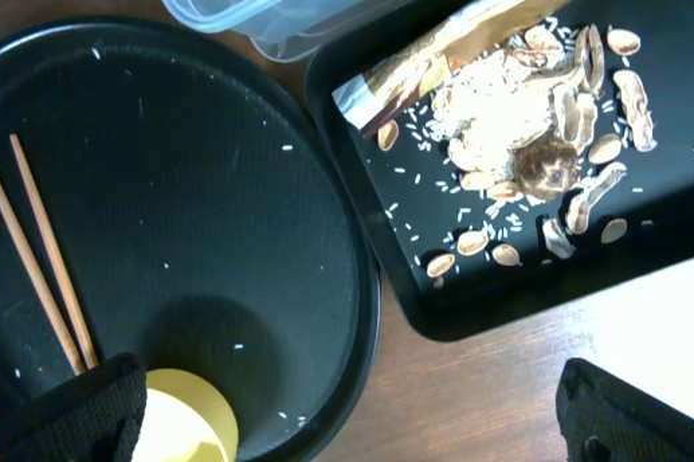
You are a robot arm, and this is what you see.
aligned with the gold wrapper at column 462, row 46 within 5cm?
no
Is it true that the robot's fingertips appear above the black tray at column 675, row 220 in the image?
No.
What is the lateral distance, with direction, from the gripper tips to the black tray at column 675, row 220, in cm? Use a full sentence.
The lateral move that lines the hand up with the black tray at column 675, row 220 is 19.7cm right.
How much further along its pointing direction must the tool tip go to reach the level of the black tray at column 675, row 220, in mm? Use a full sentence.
Looking down the gripper's axis, the fingertips are behind the black tray at column 675, row 220 by 168mm.
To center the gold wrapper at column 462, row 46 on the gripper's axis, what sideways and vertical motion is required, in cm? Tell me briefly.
It's 6.2cm right and 5.8cm up.
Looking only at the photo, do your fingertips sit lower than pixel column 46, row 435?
No.
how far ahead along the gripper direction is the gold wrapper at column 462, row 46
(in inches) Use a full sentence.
The gold wrapper at column 462, row 46 lies ahead of the gripper tips, along the gripper axis, by 7.5in.
